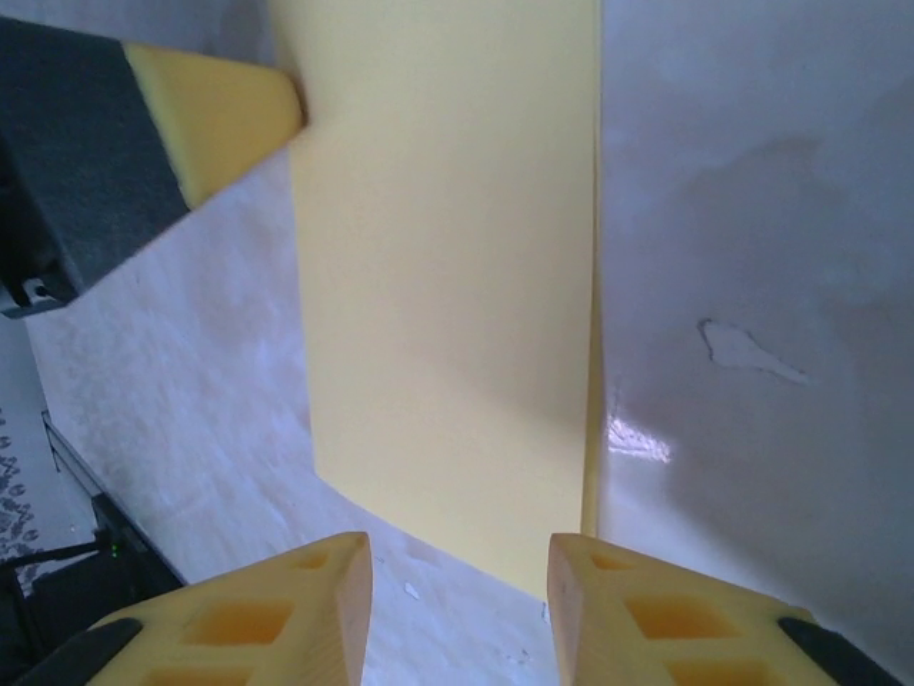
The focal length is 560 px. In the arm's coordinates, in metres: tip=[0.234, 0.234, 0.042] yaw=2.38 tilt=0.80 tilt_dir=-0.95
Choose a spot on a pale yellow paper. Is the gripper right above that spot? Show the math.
Pale yellow paper: at (443, 156)
Spot straight below the gripper: (573, 486)
Offset right in the picture ~ -0.036 m
Offset up in the picture ~ 0.064 m
Picture right, in the arm's axes = (cos(yaw), sin(yaw)) = (cos(2.38), sin(2.38)) = (-0.724, 0.690)
Picture up, in the arm's axes = (-sin(yaw), cos(yaw)) = (-0.690, -0.724)
Move = offset right * picture right + offset up * picture up = -0.036 * (-0.724, 0.690) + 0.064 * (-0.690, -0.724) = (-0.018, -0.071) m
Goal = tip + move = (0.234, 0.234) + (-0.018, -0.071) = (0.216, 0.163) m
Length of the move = sqrt((-0.018)**2 + (-0.071)**2) = 0.073 m
Lined up (within 0.02 m)? 0.073 >= 0.02, so no
